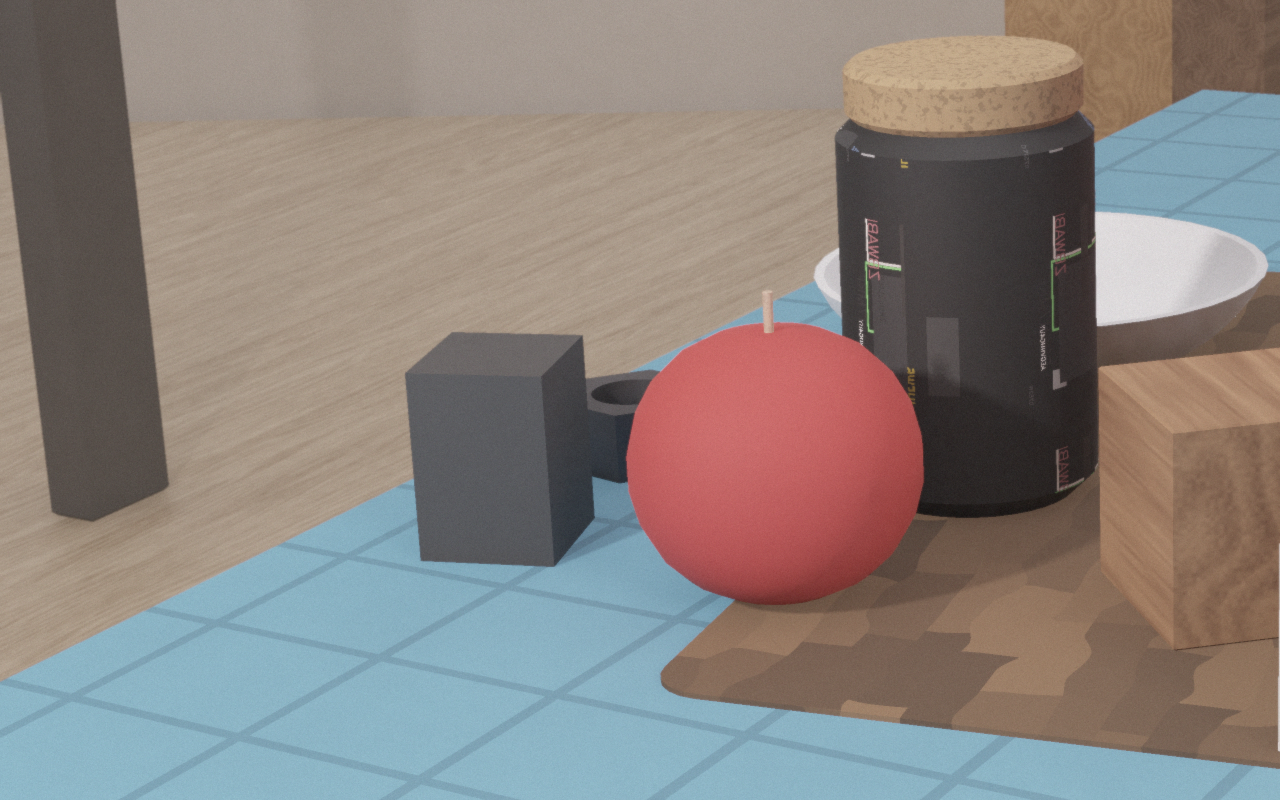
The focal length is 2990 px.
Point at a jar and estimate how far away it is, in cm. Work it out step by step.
Location: (976, 260)
Opposite edges: (963, 36), (969, 517)
Apparent size = sqrt((969 - 963)^2 + (517 - 36)^2) = 481 px
Real size ≈ 13.0 cm
Distance from the camera = focal length * real size / apparent size = 2990 * 13.0 / 481 = 80.8 cm
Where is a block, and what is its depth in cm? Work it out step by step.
Location: (500, 448)
Opposite edges: (492, 333), (507, 564)
Apparent size = sqrt((507 - 492)^2 + (564 - 333)^2) = 231 px
Real size ≈ 6.3 cm
Distance from the camera = focal length * real size / apparent size = 2990 * 6.3 / 231 = 81.5 cm
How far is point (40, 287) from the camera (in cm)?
275.5
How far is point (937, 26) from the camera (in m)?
4.320
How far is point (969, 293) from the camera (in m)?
0.778
